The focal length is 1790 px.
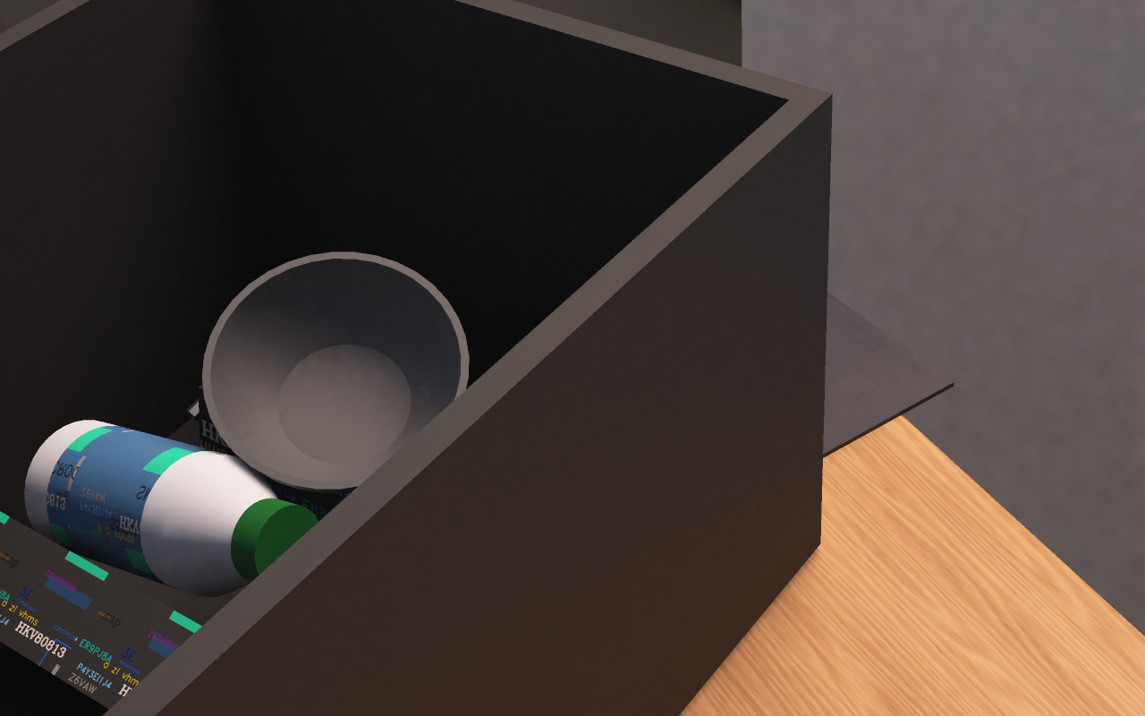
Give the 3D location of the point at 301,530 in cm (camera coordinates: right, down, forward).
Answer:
(-9.4, 6.0, 62.1)

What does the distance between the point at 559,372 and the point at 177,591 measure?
29.8cm

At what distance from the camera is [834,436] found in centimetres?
80.8

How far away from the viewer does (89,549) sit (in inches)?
26.03

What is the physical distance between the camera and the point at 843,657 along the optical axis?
71.1 centimetres

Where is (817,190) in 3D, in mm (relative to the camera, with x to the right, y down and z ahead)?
(87, -59, 634)

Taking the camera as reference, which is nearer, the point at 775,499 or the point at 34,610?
the point at 34,610

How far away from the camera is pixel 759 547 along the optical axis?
70.1 cm

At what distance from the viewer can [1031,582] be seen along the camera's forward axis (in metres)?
0.735

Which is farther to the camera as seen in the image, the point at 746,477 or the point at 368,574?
the point at 746,477

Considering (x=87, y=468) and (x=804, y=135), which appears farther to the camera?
(x=87, y=468)

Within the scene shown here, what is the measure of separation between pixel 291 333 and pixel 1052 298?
0.682m

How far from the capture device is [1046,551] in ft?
2.453

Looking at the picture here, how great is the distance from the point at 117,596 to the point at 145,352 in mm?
200

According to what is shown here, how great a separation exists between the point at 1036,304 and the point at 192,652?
901 mm

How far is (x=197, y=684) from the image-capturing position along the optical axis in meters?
0.433

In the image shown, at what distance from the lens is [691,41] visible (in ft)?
7.955

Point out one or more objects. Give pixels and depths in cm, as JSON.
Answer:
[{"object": "bottle", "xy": [159, 507], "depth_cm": 62.5}]
